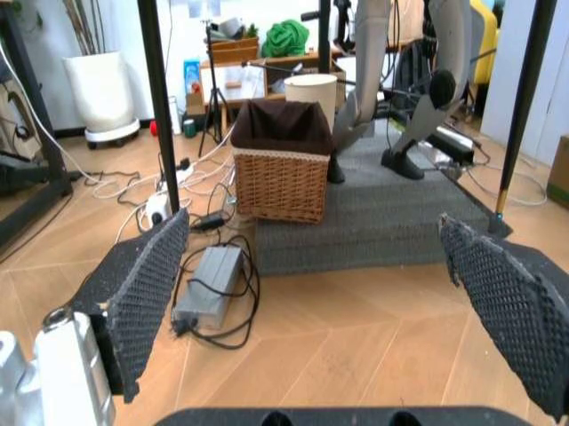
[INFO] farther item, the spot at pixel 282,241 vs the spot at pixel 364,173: The spot at pixel 364,173.
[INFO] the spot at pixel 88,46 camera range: 2.1 meters.
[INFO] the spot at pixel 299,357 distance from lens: 0.7 meters.
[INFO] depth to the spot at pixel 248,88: 2.2 meters.
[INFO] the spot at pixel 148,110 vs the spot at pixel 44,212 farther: The spot at pixel 148,110.
